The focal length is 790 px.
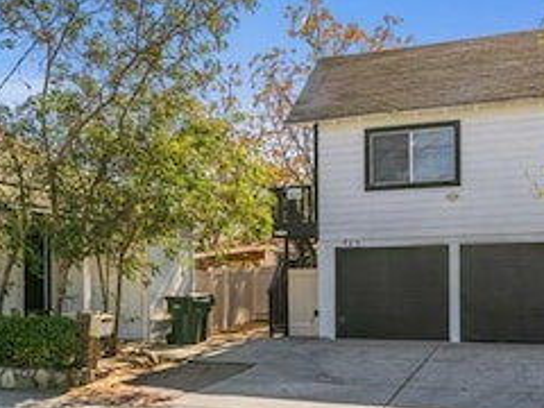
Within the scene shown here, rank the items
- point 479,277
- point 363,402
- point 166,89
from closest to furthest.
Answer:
point 363,402 → point 166,89 → point 479,277

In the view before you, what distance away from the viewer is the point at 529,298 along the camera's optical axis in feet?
55.1

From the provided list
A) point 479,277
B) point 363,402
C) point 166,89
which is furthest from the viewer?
point 479,277

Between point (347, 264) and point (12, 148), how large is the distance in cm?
835

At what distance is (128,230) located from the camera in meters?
12.7

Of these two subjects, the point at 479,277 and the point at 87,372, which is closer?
the point at 87,372

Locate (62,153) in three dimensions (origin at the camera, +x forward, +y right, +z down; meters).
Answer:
(12.25, -3.34, -0.82)

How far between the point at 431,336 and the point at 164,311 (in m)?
5.89

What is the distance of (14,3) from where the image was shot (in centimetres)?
1176

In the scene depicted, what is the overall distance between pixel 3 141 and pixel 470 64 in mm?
10891

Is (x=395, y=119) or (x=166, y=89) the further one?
(x=395, y=119)

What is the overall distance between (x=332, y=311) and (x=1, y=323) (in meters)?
8.33

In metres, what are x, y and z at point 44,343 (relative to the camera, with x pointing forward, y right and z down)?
(11.25, -3.38, 2.07)

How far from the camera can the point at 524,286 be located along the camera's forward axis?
1683 centimetres

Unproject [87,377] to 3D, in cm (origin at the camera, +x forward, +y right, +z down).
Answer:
(1142, -276, 260)

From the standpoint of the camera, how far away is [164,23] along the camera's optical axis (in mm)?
12179

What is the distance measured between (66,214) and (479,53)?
10932mm

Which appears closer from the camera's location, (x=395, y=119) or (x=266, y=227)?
(x=266, y=227)

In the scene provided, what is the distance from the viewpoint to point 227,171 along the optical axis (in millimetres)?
13695

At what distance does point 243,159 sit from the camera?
1398 cm

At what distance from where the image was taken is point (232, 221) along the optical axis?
13.7 meters

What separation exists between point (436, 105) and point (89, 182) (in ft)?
26.5

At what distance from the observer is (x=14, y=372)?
11084 millimetres
